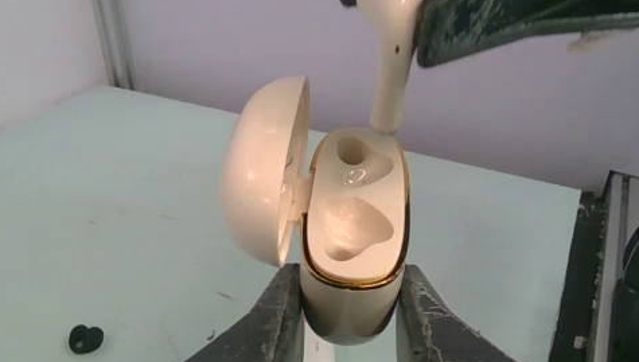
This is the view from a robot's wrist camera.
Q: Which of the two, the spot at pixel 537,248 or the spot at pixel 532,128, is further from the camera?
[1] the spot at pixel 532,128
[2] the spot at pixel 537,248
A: 1
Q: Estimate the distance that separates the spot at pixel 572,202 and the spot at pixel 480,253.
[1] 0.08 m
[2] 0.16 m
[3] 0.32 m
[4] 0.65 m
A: 2
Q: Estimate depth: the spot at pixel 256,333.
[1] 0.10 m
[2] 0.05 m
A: 1
